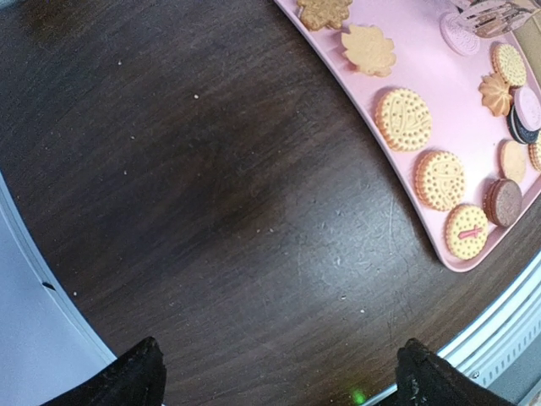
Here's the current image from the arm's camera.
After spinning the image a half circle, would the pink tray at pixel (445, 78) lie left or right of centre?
left
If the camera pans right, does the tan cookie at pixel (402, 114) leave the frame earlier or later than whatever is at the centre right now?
later
